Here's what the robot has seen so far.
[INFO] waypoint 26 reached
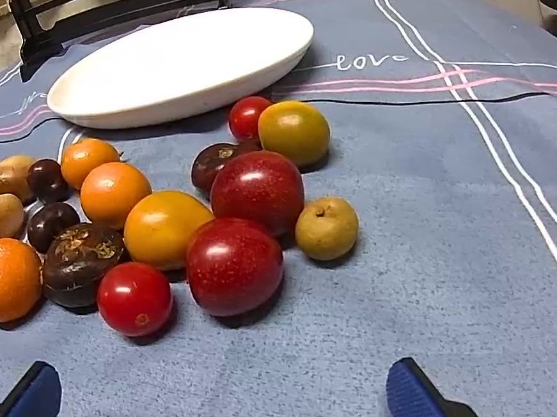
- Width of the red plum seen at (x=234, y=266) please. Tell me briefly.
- Somewhere near 36 mm.
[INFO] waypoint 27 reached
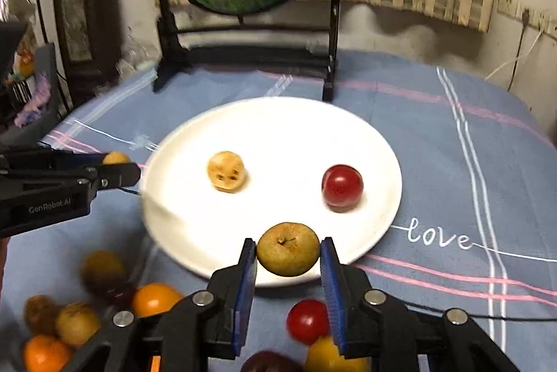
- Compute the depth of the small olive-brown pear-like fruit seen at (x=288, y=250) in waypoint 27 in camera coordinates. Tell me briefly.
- 110 mm from the camera.
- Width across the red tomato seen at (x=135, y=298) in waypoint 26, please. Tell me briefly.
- Close to 32 mm.
